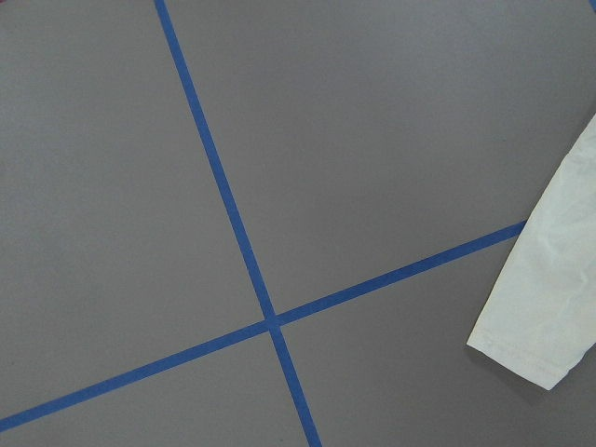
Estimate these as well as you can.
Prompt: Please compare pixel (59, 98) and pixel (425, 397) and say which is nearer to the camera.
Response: Pixel (425, 397).

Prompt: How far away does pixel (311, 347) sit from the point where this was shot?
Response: 372 mm.

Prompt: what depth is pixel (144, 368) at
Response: 373 mm.

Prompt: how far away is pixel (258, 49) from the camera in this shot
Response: 421 mm.

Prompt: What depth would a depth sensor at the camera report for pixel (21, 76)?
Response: 423 mm.

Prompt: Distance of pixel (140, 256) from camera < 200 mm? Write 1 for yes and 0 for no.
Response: 0

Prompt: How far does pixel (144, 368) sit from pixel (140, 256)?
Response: 97 mm.

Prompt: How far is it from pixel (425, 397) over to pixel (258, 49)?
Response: 351 mm.

